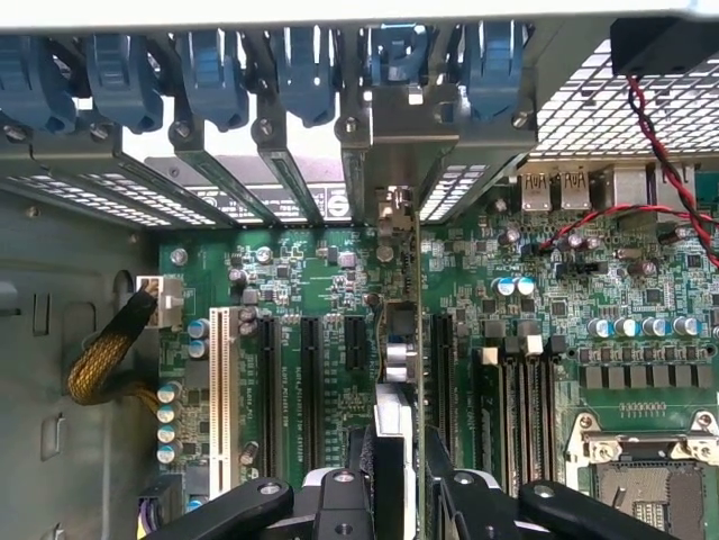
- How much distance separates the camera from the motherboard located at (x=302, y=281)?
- 215 mm
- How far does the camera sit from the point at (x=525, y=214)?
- 213 mm
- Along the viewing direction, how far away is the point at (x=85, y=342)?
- 171 mm
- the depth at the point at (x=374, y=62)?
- 102 mm
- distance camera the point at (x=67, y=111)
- 101 mm
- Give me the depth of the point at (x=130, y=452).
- 198 mm
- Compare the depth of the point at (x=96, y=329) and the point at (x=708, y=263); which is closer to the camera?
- the point at (x=96, y=329)
